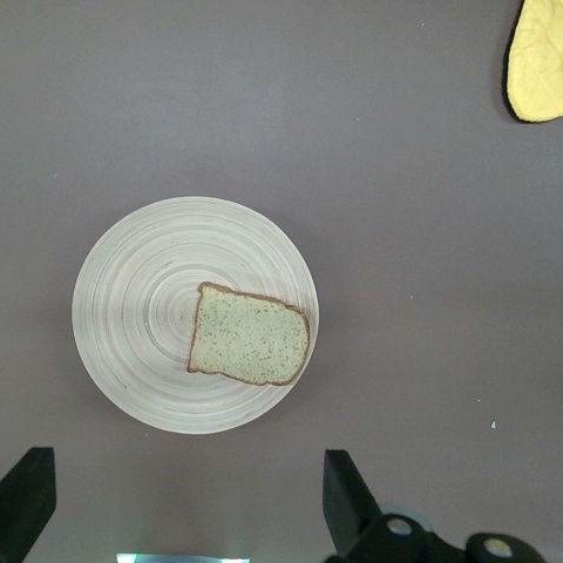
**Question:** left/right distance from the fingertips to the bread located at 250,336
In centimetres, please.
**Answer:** right: 4.6 cm

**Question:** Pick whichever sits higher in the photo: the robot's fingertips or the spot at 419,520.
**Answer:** the robot's fingertips

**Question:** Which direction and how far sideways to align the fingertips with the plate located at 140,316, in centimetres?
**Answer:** left: 9.1 cm

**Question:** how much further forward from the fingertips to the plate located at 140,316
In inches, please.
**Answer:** about 16.0 in

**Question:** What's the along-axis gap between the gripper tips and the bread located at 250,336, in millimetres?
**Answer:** about 384 mm

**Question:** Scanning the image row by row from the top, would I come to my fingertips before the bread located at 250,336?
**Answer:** no

